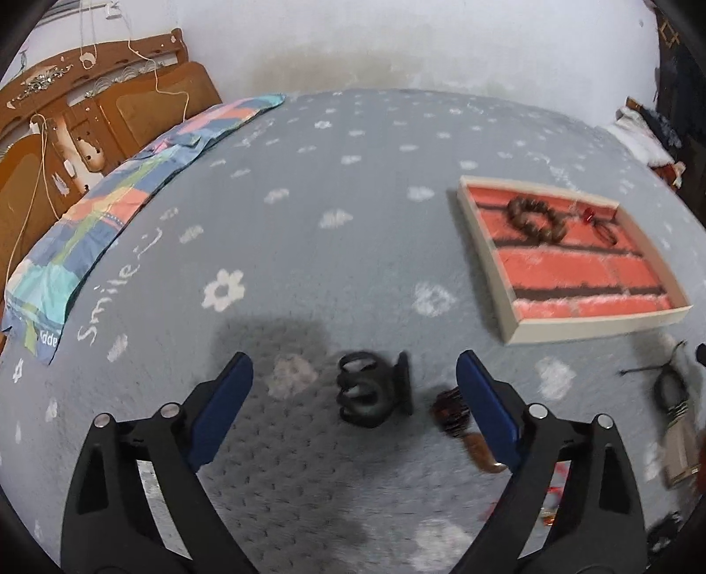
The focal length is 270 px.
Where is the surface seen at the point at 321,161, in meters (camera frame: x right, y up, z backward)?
(-0.057, 0.224, -0.472)

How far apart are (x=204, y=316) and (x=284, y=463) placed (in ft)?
0.527

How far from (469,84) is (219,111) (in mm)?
1195

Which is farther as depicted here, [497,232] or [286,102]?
[286,102]

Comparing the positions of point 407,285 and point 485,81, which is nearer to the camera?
point 407,285

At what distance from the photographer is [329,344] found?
212 mm

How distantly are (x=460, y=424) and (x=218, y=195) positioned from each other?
1.550 ft

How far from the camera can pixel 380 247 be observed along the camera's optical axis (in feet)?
0.949

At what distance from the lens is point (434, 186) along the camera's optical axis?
38.1 cm

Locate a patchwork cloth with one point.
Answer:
(115, 212)

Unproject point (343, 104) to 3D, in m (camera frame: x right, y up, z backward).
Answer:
(-0.031, 0.659, -0.861)

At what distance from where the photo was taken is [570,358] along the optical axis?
0.572 ft

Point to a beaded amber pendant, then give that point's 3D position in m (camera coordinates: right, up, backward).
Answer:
[459,420], at (0.068, -0.088, -0.149)

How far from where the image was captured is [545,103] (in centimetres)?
99.8

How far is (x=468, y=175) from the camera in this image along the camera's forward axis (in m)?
0.405

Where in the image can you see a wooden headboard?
[88, 119]

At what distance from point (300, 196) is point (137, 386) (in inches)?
12.66

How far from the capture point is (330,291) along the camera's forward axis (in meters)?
0.251

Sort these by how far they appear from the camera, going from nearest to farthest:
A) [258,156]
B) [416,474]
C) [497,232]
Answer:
[416,474] < [497,232] < [258,156]

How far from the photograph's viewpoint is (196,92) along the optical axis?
3.033 ft
